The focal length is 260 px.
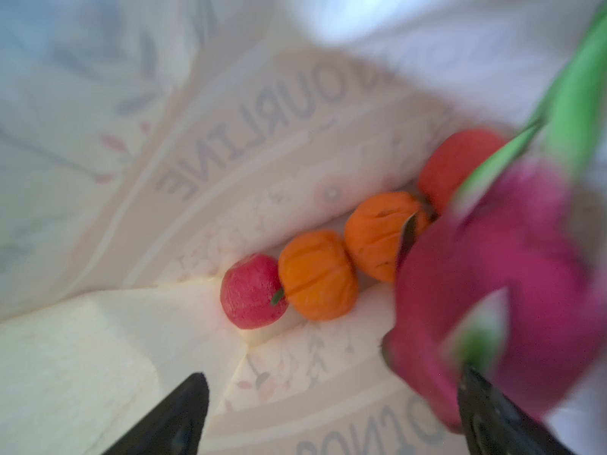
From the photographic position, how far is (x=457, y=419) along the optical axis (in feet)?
0.302

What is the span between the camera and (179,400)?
8.0 cm

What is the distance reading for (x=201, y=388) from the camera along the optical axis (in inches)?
3.61

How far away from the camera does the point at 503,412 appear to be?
0.064 metres

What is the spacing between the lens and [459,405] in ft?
0.276

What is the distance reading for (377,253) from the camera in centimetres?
17.1

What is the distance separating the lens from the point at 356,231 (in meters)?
0.179

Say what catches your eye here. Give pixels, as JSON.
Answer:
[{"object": "red fruit", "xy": [250, 291]}, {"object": "magenta dragon fruit", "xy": [501, 283]}]

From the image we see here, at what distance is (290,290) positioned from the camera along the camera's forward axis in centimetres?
19.6

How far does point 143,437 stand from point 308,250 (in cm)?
13.8

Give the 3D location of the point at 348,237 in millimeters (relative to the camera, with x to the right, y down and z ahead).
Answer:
(34, 7, 185)

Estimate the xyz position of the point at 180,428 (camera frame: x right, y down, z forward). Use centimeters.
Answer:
(-3.7, 5.7, 7.9)
